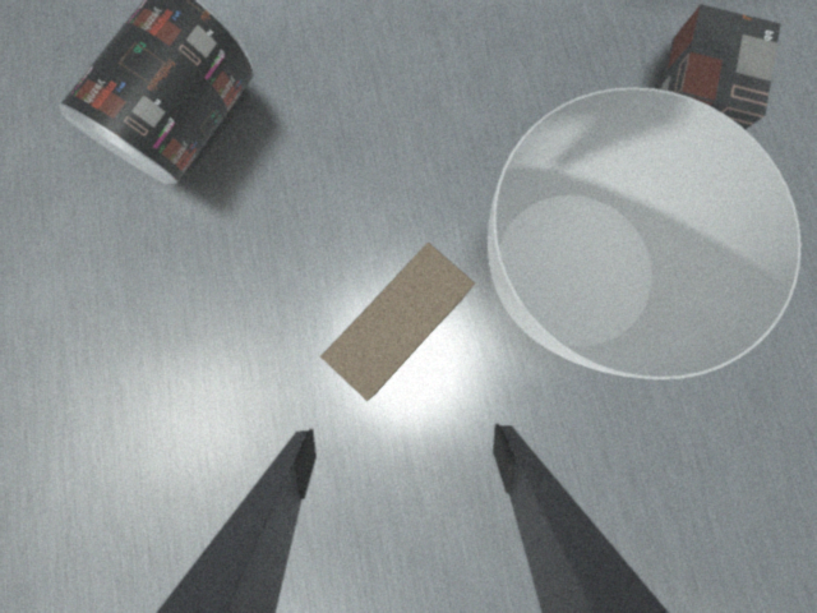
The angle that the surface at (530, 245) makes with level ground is 0°.
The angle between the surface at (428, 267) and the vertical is 90°.
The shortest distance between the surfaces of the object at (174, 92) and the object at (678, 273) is 205 mm.
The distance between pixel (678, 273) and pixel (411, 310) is 187 mm.
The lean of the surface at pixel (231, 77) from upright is 3°.
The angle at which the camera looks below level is 81°.
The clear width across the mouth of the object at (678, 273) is 152 mm.
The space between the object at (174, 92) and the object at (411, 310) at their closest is 170 mm.
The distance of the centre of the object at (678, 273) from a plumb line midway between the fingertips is 157 mm.
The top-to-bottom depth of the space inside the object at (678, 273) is 88 mm.
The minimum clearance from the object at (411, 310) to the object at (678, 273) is 11 mm.
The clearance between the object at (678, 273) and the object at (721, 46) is 75 mm.
